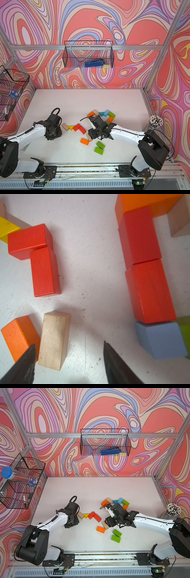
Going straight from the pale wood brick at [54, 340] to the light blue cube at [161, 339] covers 11 centimeters.
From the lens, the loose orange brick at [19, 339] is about 12 centimeters away.
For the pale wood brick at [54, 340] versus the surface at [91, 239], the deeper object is the surface at [91, 239].
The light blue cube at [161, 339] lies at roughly 12 centimeters from the camera.
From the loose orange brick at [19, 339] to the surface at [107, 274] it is 14 centimeters.
